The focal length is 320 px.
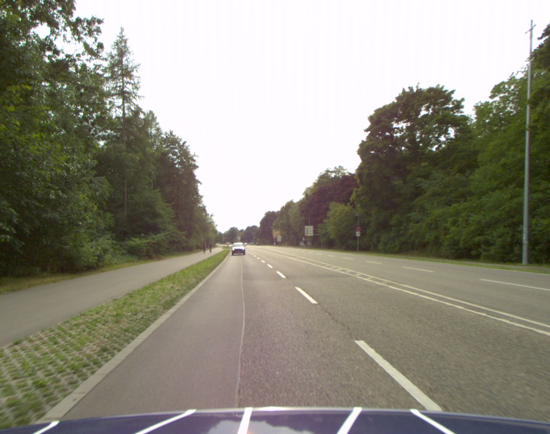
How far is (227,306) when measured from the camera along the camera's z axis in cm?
833

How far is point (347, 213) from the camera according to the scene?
161 feet

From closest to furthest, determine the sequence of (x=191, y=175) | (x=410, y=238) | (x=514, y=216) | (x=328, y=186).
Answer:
1. (x=514, y=216)
2. (x=410, y=238)
3. (x=191, y=175)
4. (x=328, y=186)

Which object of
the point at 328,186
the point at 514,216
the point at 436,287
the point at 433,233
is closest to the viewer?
the point at 436,287

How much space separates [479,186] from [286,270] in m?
18.6

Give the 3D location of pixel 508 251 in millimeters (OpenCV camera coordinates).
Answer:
(14615, 2278, 21618)

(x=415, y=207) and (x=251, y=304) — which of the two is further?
(x=415, y=207)

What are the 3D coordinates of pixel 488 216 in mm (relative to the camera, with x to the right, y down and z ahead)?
(14318, 98, 23203)

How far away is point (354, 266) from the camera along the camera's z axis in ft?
61.7

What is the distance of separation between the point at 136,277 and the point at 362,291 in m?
10.8

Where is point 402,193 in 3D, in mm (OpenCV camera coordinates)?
(14541, -2509, 39126)

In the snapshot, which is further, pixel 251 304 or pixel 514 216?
pixel 514 216

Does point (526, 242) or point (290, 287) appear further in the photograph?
point (526, 242)

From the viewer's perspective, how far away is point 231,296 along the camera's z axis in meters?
9.79

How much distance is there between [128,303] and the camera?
8.64 meters

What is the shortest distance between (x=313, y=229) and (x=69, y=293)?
6576 cm

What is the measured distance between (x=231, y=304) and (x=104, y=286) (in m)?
6.54

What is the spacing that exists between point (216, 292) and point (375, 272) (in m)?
7.95

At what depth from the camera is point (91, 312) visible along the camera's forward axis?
7482 millimetres

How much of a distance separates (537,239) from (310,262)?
519 inches

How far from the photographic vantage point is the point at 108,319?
22.3 feet

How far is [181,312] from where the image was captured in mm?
7627

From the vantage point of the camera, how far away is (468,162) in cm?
3343
